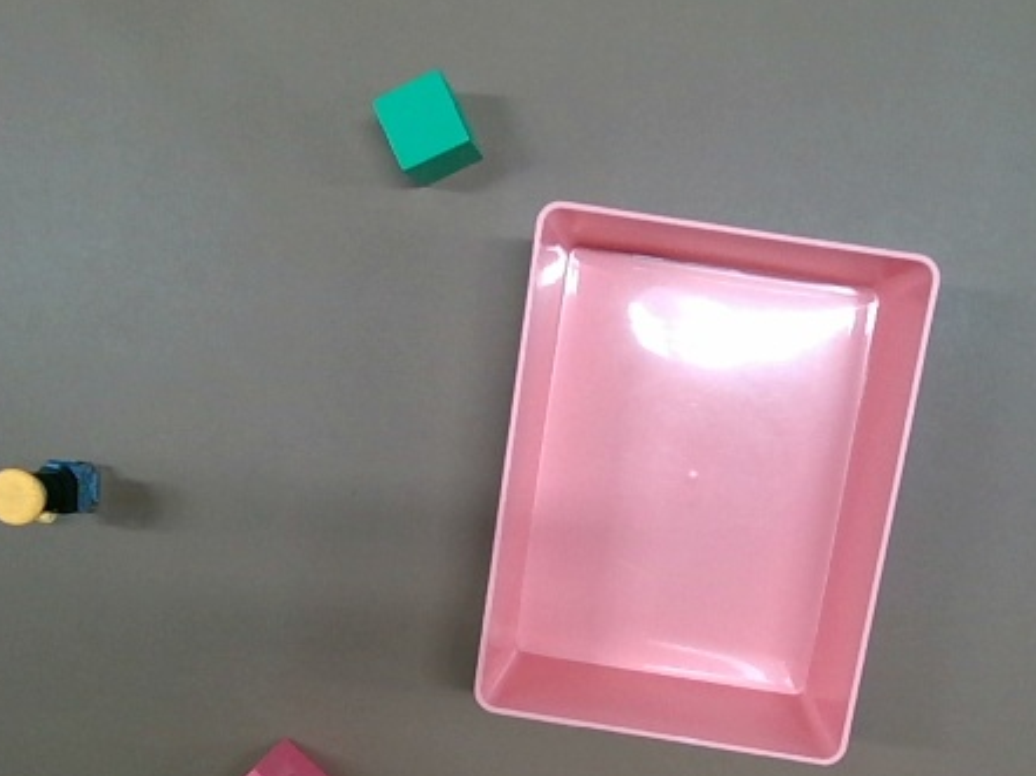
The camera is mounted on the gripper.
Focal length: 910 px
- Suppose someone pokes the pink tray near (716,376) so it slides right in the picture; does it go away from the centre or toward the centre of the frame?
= away from the centre
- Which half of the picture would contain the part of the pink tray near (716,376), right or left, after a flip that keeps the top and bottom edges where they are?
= left
